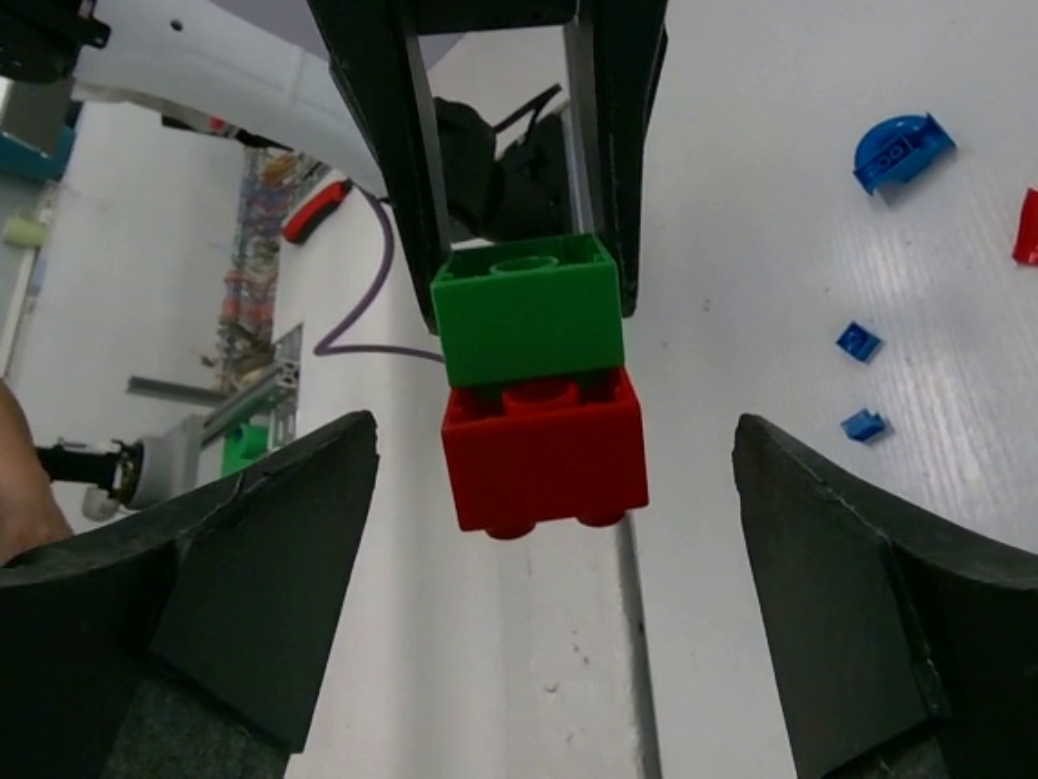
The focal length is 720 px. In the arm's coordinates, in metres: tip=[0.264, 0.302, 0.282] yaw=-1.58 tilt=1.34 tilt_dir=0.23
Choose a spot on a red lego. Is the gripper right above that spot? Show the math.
Red lego: pixel (541, 451)
Going straight down, the gripper lands at: (975, 528)
Error right in the image ~ 0.022 m (measured parallel to the ground, though from here the point appears left of the landing spot)
Error up in the image ~ -0.012 m (measured parallel to the ground, though from here the point appears above the landing spot)
Image right, in the arm's axes = (cos(yaw), sin(yaw)) = (cos(-1.58), sin(-1.58)) = (-0.009, -1.000)
Image up, in the arm's axes = (-sin(yaw), cos(yaw)) = (1.000, -0.009)
Move = error right * image right + error up * image up = 0.022 * (-0.009, -1.000) + (-0.012) * (1.000, -0.009) = (-0.012, -0.022) m
New position = tip + move = (0.264, 0.302) + (-0.012, -0.022) = (0.252, 0.280) m
Distance to move = sqrt((-0.012)**2 + (-0.022)**2) = 0.025 m
Lined up (within 0.02 m)? 0.025 >= 0.02, so no
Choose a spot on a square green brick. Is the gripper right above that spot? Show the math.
Square green brick: pixel (530, 307)
Going straight down, the gripper lands at: (975, 528)
Error right in the image ~ 0.022 m (measured parallel to the ground, though from here the point appears left of the landing spot)
Error up in the image ~ 0.012 m
Image right, in the arm's axes = (cos(yaw), sin(yaw)) = (cos(-1.58), sin(-1.58)) = (-0.009, -1.000)
Image up, in the arm's axes = (-sin(yaw), cos(yaw)) = (1.000, -0.009)
Move = error right * image right + error up * image up = 0.022 * (-0.009, -1.000) + 0.012 * (1.000, -0.009) = (0.012, -0.022) m
New position = tip + move = (0.264, 0.302) + (0.012, -0.022) = (0.276, 0.280) m
Distance to move = sqrt(0.012**2 + (-0.022)**2) = 0.025 m
Lined up (within 0.02 m)? 0.025 >= 0.02, so no
